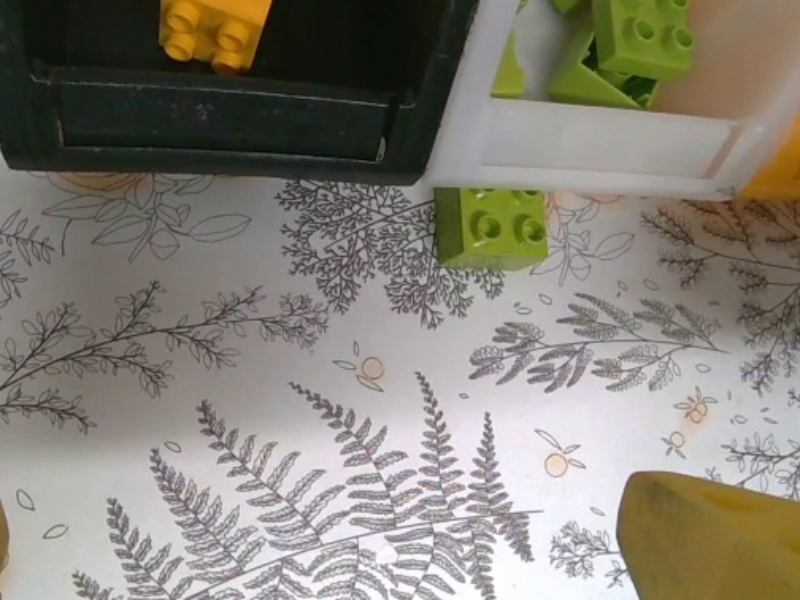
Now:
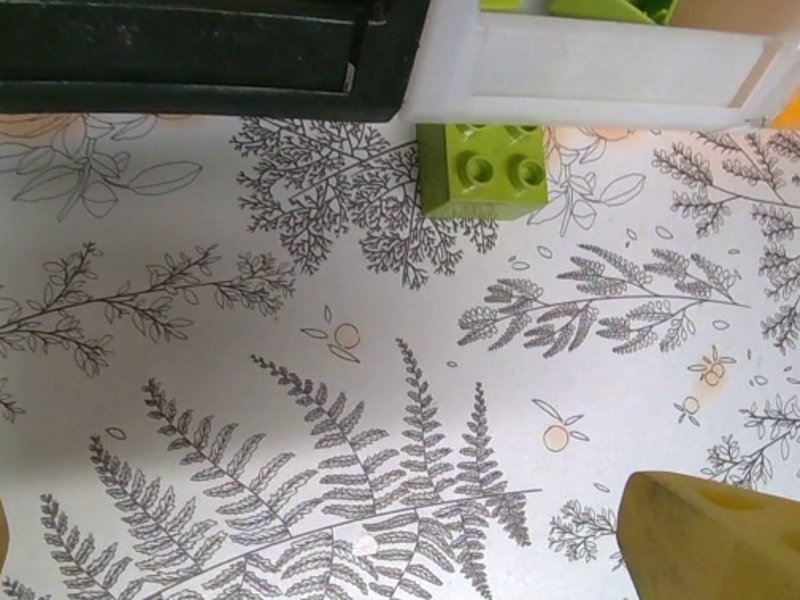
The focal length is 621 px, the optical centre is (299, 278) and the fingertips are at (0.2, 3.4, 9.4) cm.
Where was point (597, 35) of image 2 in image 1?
[589, 116]
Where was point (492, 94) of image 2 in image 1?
[500, 164]
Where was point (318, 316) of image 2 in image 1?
[347, 350]
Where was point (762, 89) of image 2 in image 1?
[730, 164]
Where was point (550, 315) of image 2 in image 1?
[550, 355]
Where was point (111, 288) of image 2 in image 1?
[172, 320]
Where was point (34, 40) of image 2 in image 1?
[128, 115]
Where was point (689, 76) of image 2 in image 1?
[667, 152]
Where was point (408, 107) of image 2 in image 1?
[430, 174]
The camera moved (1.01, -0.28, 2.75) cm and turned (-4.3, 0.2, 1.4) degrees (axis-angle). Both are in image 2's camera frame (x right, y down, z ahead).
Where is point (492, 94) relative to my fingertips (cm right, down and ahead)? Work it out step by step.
In image 1: (500, 164)
Lens distortion: small, but there's too little parallax to triangulate reliably
Estimated depth ~ 16.1 cm
Right of the camera = (x - centre x) * depth / focal length = (492 - 299) * 16.1 / 621 = 5.0 cm
Down from the camera = (y - centre y) * depth / focal length = (94 - 278) * 16.1 / 621 = -4.8 cm
From the fingertips = (right, down, depth) - fingertips = (5.0, -4.8, 16.1) - (0.2, 3.4, 9.4) = (4.8, -8.2, 6.7) cm
Would the fingertips close on that exact spot? no
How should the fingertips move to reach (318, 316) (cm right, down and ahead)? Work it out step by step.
In image 1: (347, 350)
Lens distortion: small
With the camera's turn undone = (347, 350) rotated by (4.3, -0.2, -1.4) degrees = (346, 302)
Parallax in x = 346 - 318 = 28 px
Pixels from centre = 346 - 299 = 47 px
Depth = (focal length * move right - pixels from centre * move ahead) / parallax = (621 * 1.01 - 47 * 2.75) / 28 = (627.21 - 129.25) / 28 = 497.96 / 28 = 17.8 cm
Right of the camera = (x - centre x) * depth / focal length = (318 - 299) * 17.8 / 621 = 0.5 cm
Down from the camera = (y - centre y) * depth / focal length = (316 - 278) * 17.8 / 621 = 1.1 cm
From the fingertips = (right, down, depth) - fingertips = (0.5, 1.1, 17.8) - (0.2, 3.4, 9.4) = (0.3, -2.3, 8.4) cm
Would the fingertips close on that exact spot? no
